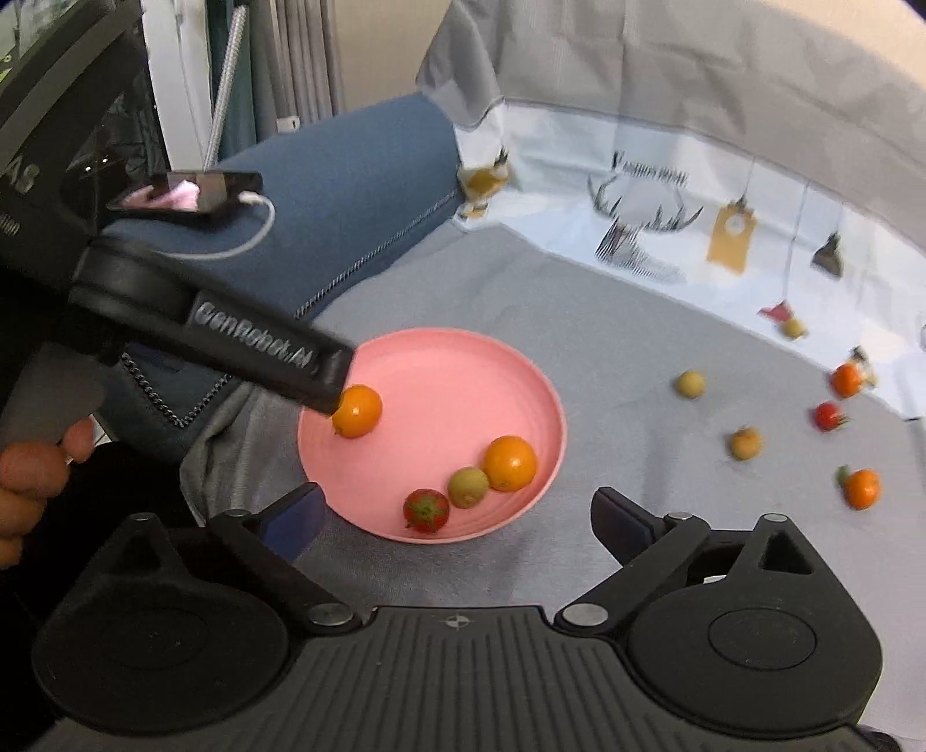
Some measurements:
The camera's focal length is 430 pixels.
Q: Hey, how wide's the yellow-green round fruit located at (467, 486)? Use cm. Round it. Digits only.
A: 3
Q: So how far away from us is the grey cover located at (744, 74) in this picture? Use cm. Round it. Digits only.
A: 39
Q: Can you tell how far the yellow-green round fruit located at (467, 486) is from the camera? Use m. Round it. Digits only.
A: 0.28
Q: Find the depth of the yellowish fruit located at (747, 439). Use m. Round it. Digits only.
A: 0.31
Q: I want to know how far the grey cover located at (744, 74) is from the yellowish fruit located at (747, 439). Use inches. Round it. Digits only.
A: 20
